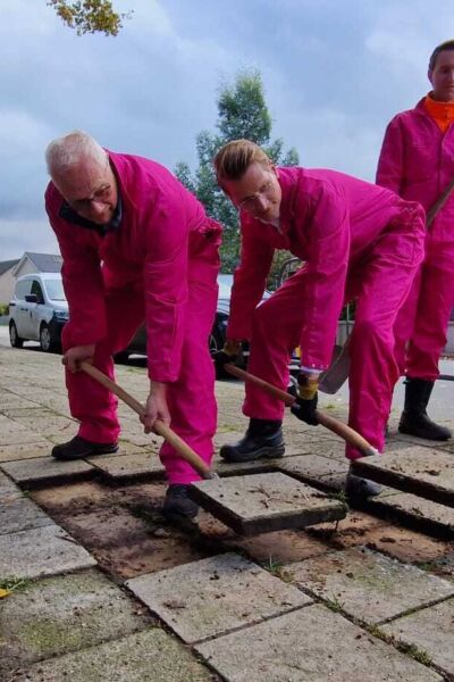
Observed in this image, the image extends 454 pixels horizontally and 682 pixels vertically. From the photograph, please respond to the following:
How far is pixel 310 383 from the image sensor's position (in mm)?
2664

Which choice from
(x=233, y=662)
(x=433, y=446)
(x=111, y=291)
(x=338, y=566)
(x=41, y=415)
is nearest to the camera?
(x=233, y=662)

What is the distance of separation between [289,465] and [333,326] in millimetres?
950

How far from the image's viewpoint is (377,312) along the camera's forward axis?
2.76 m

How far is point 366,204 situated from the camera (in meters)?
2.93

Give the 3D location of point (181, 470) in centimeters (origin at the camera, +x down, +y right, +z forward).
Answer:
(50, -18, 258)

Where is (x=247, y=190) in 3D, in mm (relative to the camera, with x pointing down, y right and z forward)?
(-581, 81, 2566)

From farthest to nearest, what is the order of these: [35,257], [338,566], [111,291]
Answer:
[35,257], [111,291], [338,566]

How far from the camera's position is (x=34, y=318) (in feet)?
42.5

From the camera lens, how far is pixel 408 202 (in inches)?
120

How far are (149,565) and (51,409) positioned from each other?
3020 mm

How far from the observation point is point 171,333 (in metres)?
2.44

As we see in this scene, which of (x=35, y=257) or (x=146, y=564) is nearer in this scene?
(x=146, y=564)

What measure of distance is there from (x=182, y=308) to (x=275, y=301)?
0.93 metres

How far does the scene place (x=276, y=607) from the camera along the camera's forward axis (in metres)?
1.77

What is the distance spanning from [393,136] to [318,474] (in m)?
2.03

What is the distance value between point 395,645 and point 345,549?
639 millimetres

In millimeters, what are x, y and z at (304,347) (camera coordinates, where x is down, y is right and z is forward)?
(24, 302, 2584)

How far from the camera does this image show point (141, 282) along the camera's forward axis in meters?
2.98

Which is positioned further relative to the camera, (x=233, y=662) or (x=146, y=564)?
(x=146, y=564)

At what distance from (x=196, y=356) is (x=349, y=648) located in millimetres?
1360

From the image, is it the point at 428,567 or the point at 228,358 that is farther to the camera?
the point at 228,358

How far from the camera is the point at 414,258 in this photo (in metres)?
2.99
